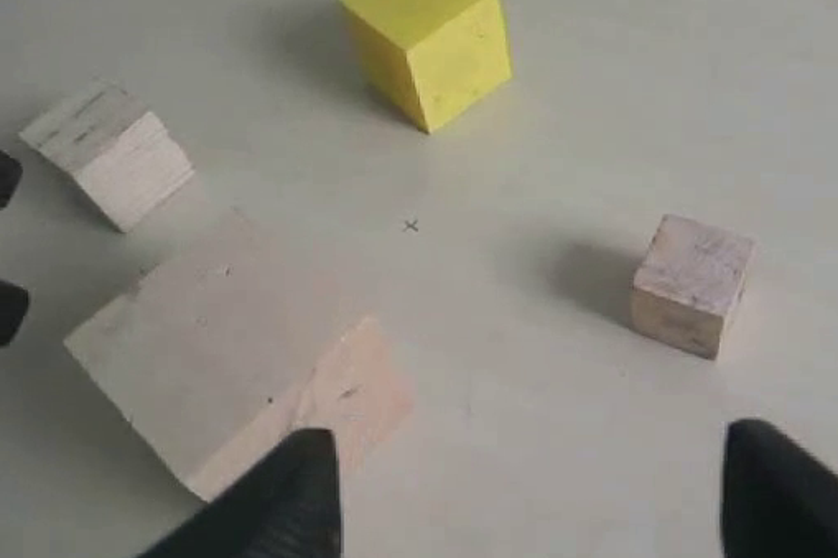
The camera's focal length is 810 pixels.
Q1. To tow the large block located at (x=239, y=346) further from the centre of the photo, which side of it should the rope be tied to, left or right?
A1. Left.

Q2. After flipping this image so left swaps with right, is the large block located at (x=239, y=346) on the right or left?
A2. Right.

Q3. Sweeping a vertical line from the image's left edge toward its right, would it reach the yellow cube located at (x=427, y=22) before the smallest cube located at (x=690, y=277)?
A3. Yes.

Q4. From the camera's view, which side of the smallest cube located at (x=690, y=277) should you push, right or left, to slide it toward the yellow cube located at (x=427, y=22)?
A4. Right.

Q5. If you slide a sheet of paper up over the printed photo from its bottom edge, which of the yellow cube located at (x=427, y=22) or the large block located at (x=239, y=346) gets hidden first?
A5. The large block.

